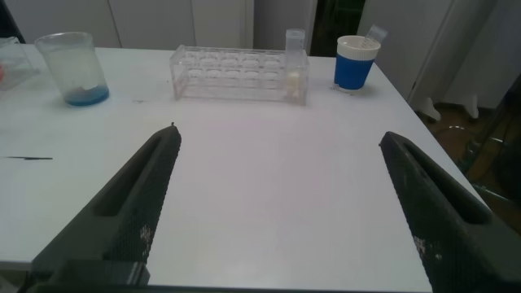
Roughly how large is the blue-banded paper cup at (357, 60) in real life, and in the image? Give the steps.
Physical span ≈ 10.4 cm
Edges: (355, 89), (359, 36)
Apparent span = √((359 − 355)² + (89 − 36)²) = 53 px
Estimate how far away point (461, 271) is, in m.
0.070
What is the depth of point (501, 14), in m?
1.463
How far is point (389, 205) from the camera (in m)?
0.312
